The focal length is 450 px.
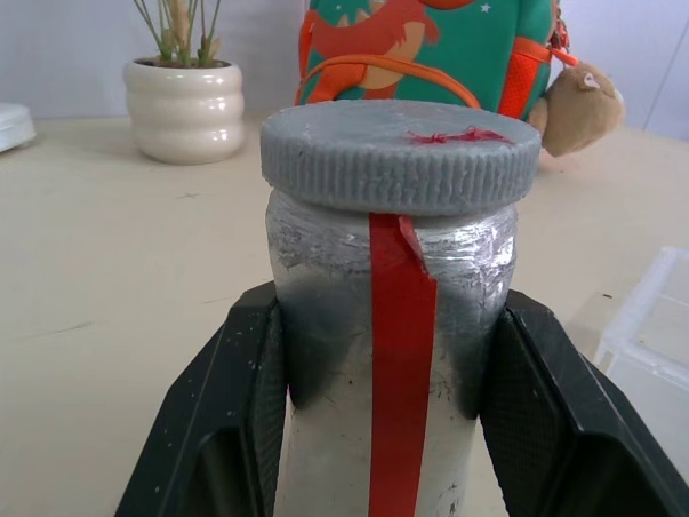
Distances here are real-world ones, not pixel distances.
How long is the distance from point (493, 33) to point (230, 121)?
0.769ft

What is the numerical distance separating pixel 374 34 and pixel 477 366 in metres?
0.406

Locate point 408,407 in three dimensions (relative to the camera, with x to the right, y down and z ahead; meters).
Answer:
(0.011, 0.025, 0.073)

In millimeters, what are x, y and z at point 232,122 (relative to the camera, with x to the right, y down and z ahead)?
(-97, -118, 392)

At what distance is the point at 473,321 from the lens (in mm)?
71

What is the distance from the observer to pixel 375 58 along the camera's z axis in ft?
1.354

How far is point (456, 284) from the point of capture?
6.7 centimetres

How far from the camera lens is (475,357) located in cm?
7.5

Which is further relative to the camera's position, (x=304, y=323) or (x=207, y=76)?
(x=207, y=76)

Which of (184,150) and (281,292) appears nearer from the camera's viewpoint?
(281,292)

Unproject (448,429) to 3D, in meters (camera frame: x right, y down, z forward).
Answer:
(0.018, 0.030, 0.078)

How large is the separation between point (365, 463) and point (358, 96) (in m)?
0.402

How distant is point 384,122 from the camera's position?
0.075 m

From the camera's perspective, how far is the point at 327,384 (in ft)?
0.250

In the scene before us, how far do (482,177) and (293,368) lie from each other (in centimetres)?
4.7

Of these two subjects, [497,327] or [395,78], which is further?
[395,78]

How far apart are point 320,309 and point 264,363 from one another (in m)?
0.012

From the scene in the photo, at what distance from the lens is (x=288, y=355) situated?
8.3cm

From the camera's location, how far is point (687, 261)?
20.4cm

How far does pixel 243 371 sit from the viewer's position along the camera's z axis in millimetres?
66
